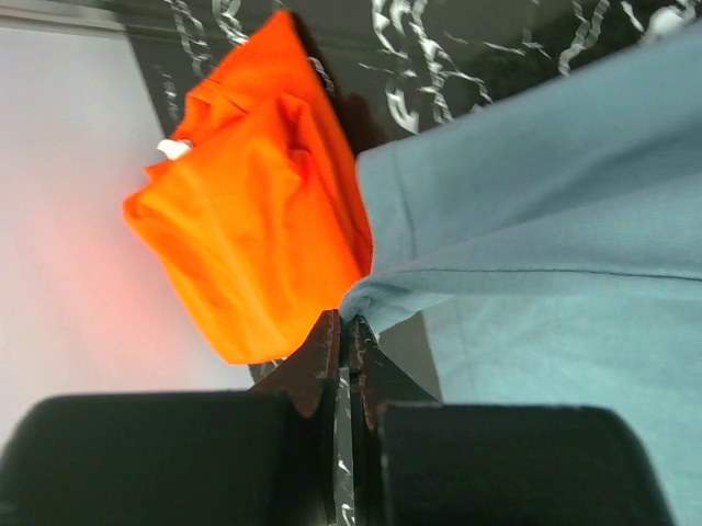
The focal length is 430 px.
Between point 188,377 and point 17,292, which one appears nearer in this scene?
point 17,292

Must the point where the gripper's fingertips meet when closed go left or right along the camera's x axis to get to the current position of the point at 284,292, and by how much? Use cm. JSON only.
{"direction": "left", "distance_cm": 3.9}

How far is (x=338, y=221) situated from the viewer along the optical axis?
0.233 m

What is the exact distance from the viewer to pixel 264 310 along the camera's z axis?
274mm

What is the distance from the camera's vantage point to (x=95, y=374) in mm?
329

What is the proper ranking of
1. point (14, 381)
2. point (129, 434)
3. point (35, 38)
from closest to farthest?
point (129, 434) < point (14, 381) < point (35, 38)

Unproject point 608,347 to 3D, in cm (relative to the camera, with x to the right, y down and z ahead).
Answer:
(12.8, 4.1, 21.2)

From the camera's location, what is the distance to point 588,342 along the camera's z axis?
21.7 cm

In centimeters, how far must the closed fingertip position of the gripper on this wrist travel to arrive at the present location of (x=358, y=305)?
1.5

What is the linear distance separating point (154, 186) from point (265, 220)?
0.132 m

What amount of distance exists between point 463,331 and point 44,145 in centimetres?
33.3

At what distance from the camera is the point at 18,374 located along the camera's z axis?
290 mm

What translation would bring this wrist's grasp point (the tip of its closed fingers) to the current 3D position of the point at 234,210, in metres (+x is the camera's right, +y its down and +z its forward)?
(-0.069, -0.053, 0.107)

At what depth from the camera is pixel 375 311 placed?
0.459ft

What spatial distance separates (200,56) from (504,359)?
0.289 metres

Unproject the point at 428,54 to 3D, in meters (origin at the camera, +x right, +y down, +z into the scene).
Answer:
(0.038, -0.108, 0.216)

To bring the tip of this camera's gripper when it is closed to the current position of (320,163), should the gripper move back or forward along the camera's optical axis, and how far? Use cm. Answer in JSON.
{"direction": "forward", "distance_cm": 8.4}

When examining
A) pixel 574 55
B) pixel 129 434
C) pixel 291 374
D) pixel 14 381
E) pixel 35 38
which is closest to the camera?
pixel 129 434

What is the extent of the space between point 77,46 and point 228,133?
20.7 cm

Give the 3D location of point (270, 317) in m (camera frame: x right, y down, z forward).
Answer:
(-0.052, 0.032, 0.273)

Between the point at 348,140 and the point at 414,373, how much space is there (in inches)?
7.66

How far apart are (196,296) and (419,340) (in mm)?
184

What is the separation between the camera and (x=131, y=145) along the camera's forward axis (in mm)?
371

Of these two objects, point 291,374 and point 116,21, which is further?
point 116,21

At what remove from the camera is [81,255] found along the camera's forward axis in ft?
1.083

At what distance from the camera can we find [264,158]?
0.758ft

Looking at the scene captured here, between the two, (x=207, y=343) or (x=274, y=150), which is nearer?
(x=274, y=150)
